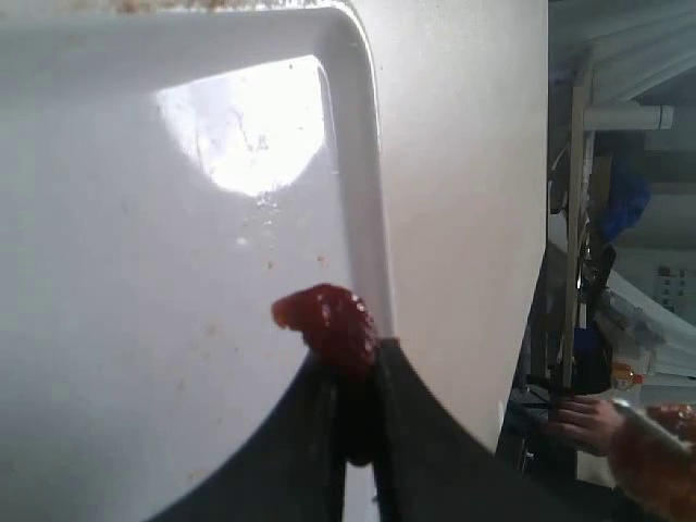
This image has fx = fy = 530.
Input: Which one is more distant from the lens: point (600,247) or point (438,297)?
Output: point (600,247)
Input: Between point (610,157) and point (223,491), what's closest to the camera?
Output: point (223,491)
Input: Give me the range from the camera to point (654,119).
Output: around 68.5in
Input: What's the distance to point (299,424) from the camera position?
Output: around 3.2in
Input: What's the spatial distance between point (223,491) and point (299,424)?
Output: around 0.7in
Input: What is the depth value of point (432,424)?
Output: around 3.2in
